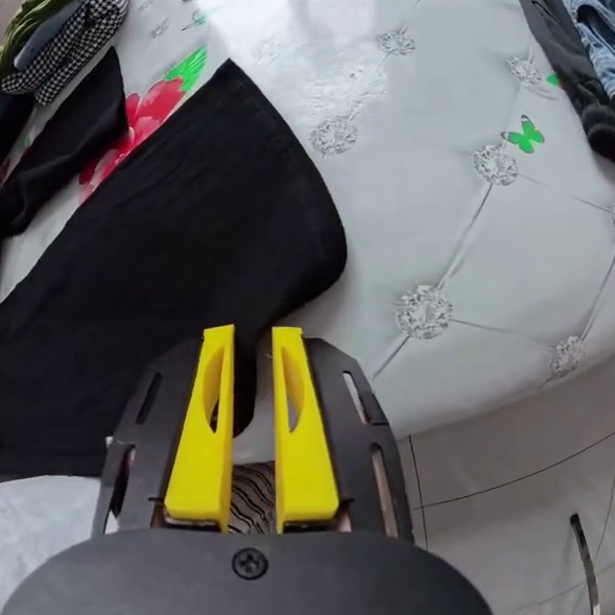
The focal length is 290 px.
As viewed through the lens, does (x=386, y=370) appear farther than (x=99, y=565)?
Yes

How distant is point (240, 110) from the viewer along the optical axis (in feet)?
0.71

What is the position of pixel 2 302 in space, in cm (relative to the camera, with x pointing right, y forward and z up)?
(-53.8, 33.6, 2.6)

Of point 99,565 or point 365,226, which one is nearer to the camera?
point 99,565

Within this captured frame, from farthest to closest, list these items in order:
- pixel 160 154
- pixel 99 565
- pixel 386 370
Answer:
pixel 160 154
pixel 386 370
pixel 99 565

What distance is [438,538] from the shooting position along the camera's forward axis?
90.4cm

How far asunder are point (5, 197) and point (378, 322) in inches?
23.86

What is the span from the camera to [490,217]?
17.4 cm

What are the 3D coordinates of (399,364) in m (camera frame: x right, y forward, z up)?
(0.060, 0.184, -0.035)

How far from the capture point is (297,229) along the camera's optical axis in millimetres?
199

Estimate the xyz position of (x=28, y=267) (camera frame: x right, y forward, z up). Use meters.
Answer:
(-0.435, 0.324, 0.078)

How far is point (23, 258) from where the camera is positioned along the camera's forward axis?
334 millimetres

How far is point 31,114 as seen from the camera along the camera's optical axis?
38.5 cm

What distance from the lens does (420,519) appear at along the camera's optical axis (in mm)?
937

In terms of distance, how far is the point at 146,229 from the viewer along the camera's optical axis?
231 millimetres

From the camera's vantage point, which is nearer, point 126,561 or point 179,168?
point 126,561

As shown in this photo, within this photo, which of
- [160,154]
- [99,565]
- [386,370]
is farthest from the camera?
[160,154]

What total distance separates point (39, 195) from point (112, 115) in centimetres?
18.2

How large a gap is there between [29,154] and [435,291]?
0.69 m

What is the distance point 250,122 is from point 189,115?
0.07 metres

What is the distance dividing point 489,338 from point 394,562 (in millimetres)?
164

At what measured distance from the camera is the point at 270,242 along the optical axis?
0.21m

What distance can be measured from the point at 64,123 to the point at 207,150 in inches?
14.51
